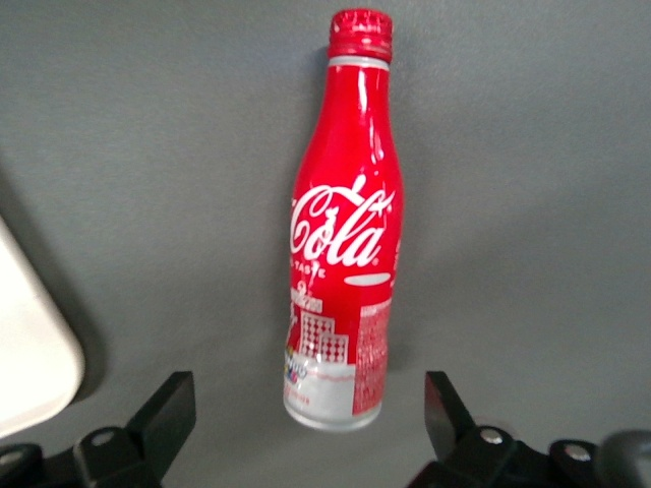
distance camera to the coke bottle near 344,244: 16 cm
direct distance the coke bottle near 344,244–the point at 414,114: 8 cm
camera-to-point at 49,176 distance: 19 cm
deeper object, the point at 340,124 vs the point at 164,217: the point at 164,217
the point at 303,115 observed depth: 19 cm
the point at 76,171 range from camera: 19 cm
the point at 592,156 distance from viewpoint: 21 cm
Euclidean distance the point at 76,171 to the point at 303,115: 11 cm
